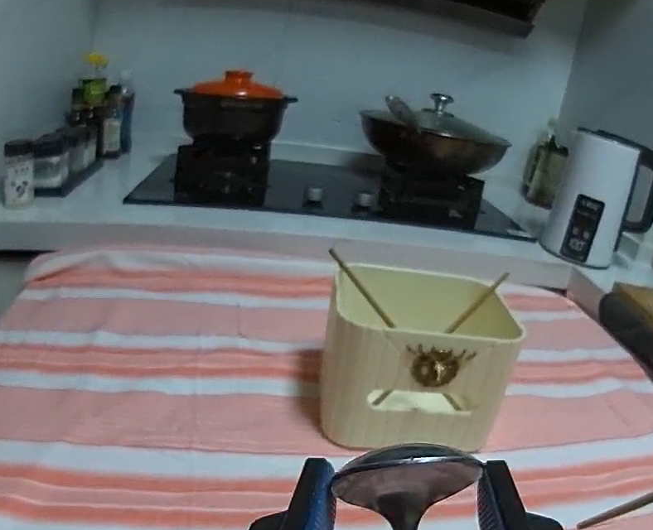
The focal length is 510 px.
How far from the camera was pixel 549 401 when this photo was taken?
1.721 ft

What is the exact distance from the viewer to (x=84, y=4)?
99.3cm

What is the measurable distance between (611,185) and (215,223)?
659mm

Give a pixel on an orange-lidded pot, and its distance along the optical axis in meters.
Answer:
(234, 107), 0.923 meters

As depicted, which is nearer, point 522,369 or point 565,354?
point 522,369

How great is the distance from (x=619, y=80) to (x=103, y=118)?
1.217 metres

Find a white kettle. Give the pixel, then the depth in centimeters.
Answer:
[602,205], 79.6 centimeters

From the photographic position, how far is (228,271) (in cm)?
72.2

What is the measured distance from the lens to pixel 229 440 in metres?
0.423

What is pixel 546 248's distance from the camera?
88.2 centimetres

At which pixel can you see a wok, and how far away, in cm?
[432, 140], 92.4 cm

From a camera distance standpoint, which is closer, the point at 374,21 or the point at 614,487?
the point at 614,487

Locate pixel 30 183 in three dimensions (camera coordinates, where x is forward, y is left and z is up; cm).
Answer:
(76.7, 51.0, 15.6)

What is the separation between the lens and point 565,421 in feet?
1.613

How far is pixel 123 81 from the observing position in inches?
44.63

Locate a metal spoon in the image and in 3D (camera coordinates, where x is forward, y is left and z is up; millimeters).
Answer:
[405,474], at (103, -17, -45)

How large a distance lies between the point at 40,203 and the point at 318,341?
1.884ft

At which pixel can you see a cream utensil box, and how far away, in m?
[421, 367], 0.400 m

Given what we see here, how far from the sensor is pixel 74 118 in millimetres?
1034

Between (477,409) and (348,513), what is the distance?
0.148 meters

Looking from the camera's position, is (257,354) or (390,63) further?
(390,63)

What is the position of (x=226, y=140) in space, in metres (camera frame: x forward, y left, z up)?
(0.975, 0.198, 0.246)
